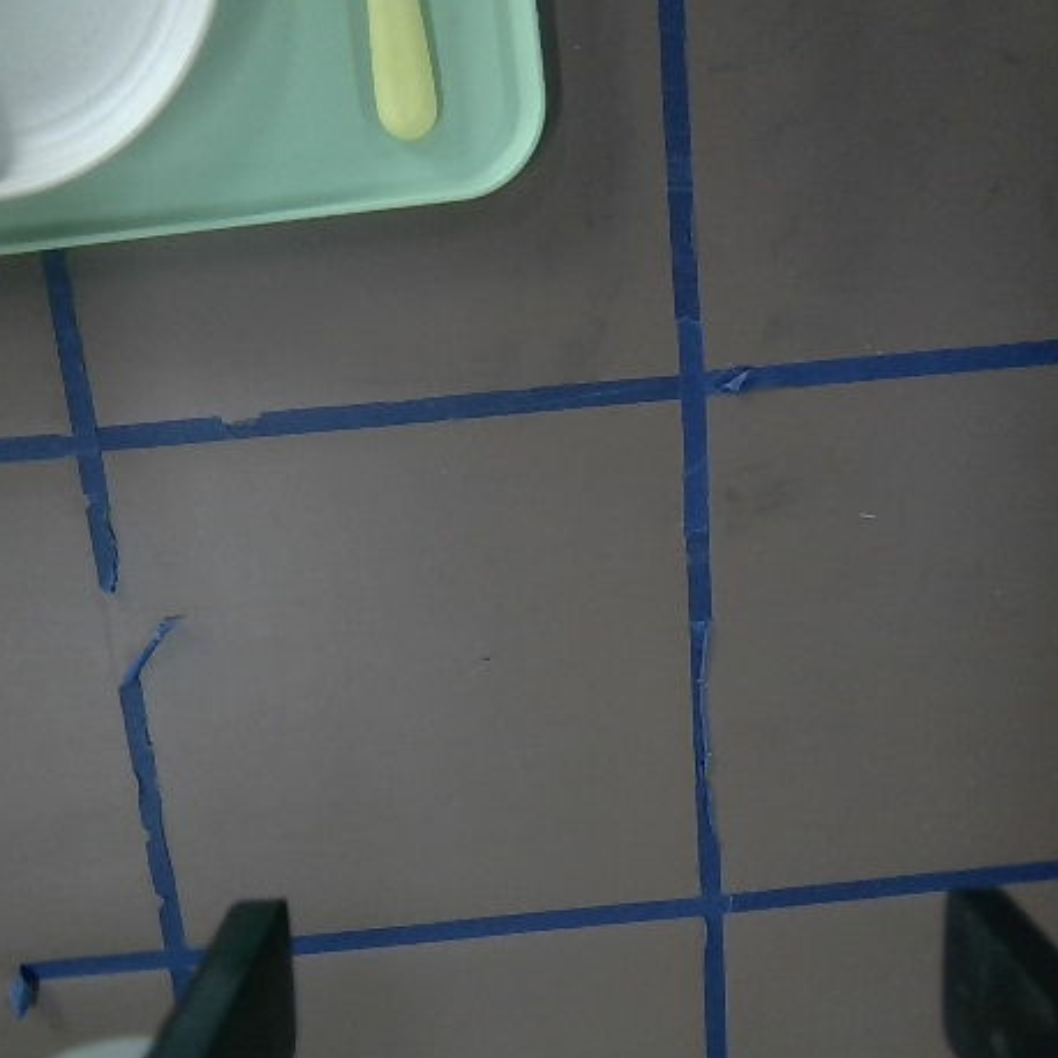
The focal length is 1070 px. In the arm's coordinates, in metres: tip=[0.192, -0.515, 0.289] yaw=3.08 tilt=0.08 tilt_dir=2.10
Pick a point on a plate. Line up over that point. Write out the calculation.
Plate: pixel (72, 61)
Where the gripper would land: (532, 551)
Error right in the picture ≈ -0.163 m
Error up in the picture ≈ 0.189 m
Picture right, in the arm's axes = (cos(yaw), sin(yaw)) = (cos(3.08), sin(3.08)) = (-0.998, 0.062)
Picture up, in the arm's axes = (-sin(yaw), cos(yaw)) = (-0.062, -0.998)
Move = error right · picture right + error up · picture up = -0.163 · (-0.998, 0.062) + 0.189 · (-0.062, -0.998) = (0.151, -0.199) m
Goal = tip + move = (0.192, -0.515) + (0.151, -0.199) = (0.343, -0.714) m
Distance to move = √(0.151² + (-0.199)²) = 0.250 m
Lined up before the move (within 0.02 m)? 0.250 ≥ 0.02, so no
